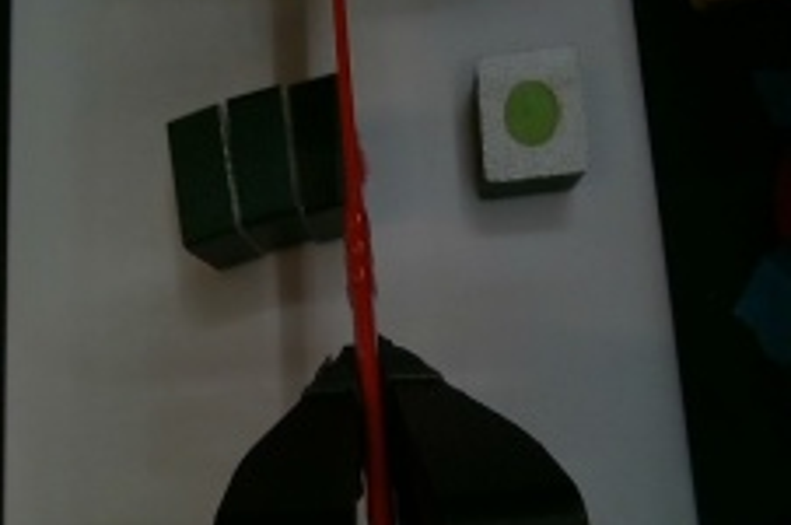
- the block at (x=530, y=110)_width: 0.04 m
